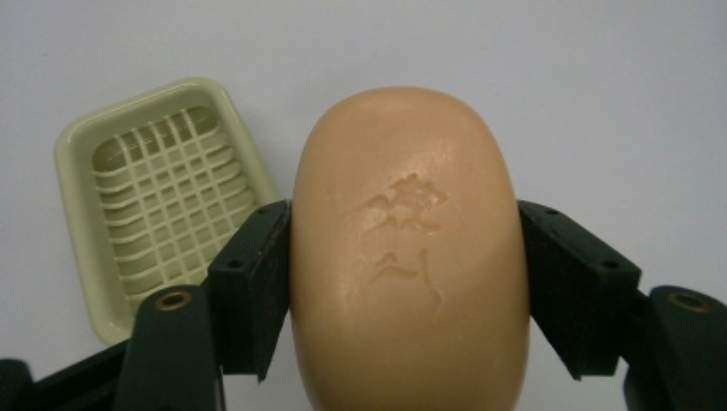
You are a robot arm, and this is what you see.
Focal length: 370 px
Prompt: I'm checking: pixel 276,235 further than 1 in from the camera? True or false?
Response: True

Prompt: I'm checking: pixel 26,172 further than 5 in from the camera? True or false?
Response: True

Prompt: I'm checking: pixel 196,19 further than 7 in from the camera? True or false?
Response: True

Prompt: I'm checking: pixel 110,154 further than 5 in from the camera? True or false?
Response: True

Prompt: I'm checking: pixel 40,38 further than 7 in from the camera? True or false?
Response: True

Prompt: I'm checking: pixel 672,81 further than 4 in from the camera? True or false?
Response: True

